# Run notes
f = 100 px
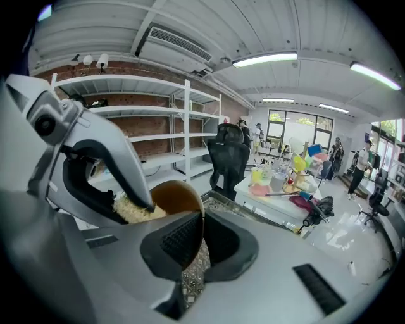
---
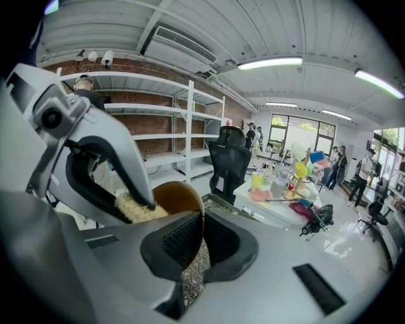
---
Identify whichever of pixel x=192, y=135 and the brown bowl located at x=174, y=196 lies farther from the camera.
pixel x=192, y=135
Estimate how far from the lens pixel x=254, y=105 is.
about 4325mm
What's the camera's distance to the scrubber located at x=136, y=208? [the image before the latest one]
about 68mm
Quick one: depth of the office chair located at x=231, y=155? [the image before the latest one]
about 840mm
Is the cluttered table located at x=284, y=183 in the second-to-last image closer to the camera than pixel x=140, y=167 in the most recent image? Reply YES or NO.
NO
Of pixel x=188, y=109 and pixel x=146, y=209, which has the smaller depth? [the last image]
pixel x=146, y=209
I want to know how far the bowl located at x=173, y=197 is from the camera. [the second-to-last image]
about 141mm
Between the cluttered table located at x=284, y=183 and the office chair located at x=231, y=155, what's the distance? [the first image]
about 478mm
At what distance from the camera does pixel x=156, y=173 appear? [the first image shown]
about 1922mm
